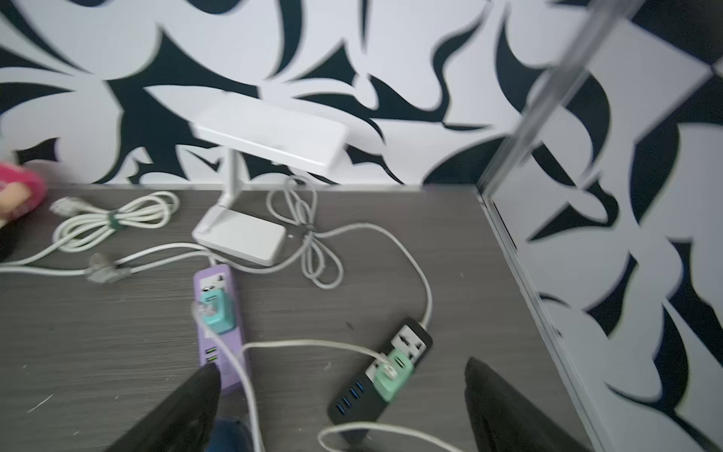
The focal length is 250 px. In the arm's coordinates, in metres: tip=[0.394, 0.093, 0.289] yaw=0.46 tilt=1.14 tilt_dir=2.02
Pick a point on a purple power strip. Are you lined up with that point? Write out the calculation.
Purple power strip: at (217, 277)
Going straight down, the gripper lands at: (340, 421)
Error right in the image: about -0.189 m
Error up in the image: about 0.161 m
Image right, in the arm's axes = (cos(yaw), sin(yaw)) = (cos(0.46), sin(0.46)) = (0.896, 0.444)
Image up, in the arm's axes = (-sin(yaw), cos(yaw)) = (-0.444, 0.896)
Move = error right * image right + error up * image up = -0.189 * (0.896, 0.444) + 0.161 * (-0.444, 0.896) = (-0.241, 0.060) m
Target = tip + move = (0.394, 0.093) + (-0.241, 0.060) = (0.153, 0.153) m
Length of the move = sqrt((-0.241)^2 + 0.060^2) = 0.248 m
Lined up (within 0.02 m)? 0.248 >= 0.02, so no
